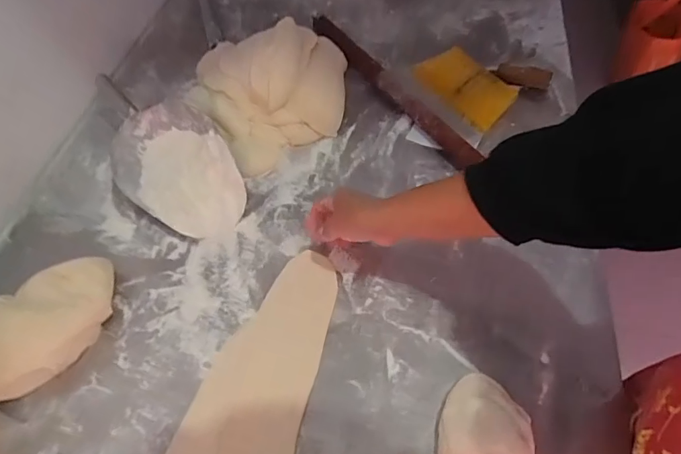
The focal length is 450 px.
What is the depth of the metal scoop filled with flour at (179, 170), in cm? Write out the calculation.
Endpoints: (179, 101), (179, 234)
Real size ~ 18.3 cm
Apparent size = 234 - 101 = 133 px
Depth = focal length * real size / apparent size = 450 * 18.3 / 133 = 61.9 cm
